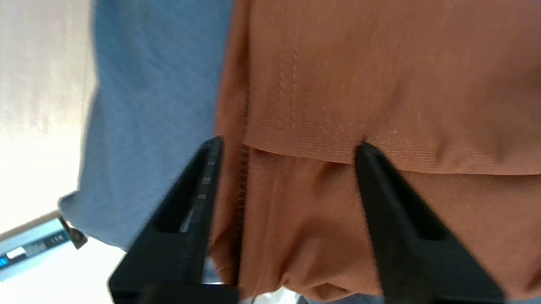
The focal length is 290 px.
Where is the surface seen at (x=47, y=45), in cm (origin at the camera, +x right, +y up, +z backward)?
(-53.3, 25.4, -69.4)

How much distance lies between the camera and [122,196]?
0.743ft

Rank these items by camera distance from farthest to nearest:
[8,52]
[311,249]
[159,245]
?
[8,52]
[311,249]
[159,245]

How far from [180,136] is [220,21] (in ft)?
0.267

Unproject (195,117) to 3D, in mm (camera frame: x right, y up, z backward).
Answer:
(-52, 24, -202)

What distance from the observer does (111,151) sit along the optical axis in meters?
0.218

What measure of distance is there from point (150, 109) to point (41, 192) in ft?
2.561

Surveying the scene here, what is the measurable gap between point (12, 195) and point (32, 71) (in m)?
0.339

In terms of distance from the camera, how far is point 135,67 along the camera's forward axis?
0.206m

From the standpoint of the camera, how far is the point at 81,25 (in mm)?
697

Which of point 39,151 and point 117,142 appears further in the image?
point 39,151

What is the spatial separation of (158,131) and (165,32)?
6.7 cm

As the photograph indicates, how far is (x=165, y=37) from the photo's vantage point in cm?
19.8

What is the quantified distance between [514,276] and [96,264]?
0.961m

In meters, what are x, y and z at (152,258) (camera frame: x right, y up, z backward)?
(-0.028, -0.025, -0.068)

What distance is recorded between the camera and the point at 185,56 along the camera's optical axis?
0.197 m

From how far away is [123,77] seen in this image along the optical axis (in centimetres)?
20.9

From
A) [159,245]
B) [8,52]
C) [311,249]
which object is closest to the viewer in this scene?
[159,245]

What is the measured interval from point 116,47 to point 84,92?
0.625 metres

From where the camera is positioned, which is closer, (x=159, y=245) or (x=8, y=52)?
(x=159, y=245)

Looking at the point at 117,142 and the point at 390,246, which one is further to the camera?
the point at 117,142

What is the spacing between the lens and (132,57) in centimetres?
20.7

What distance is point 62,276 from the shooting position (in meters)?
0.822
